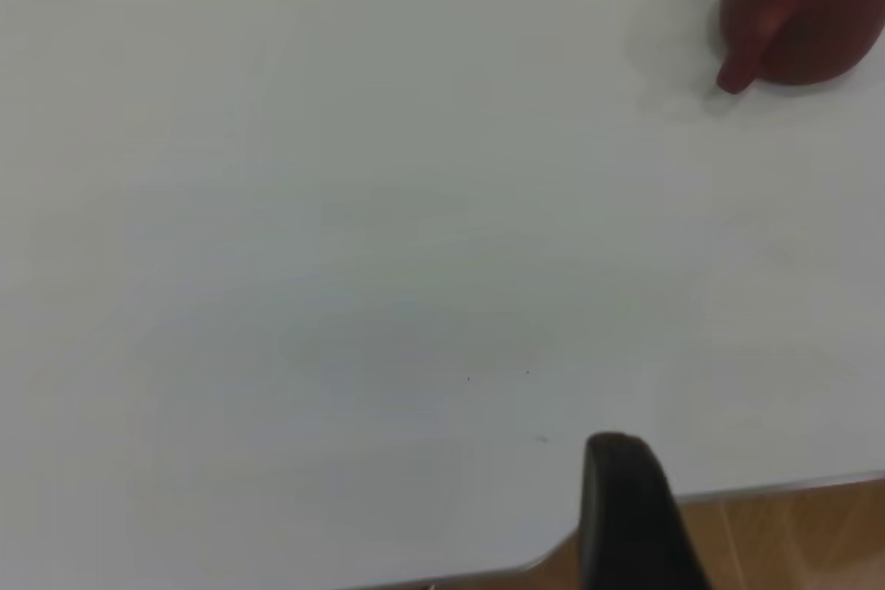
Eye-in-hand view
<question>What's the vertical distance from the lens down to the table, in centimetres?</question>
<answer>46.9 centimeters</answer>
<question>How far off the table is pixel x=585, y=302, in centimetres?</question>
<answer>0.0 centimeters</answer>
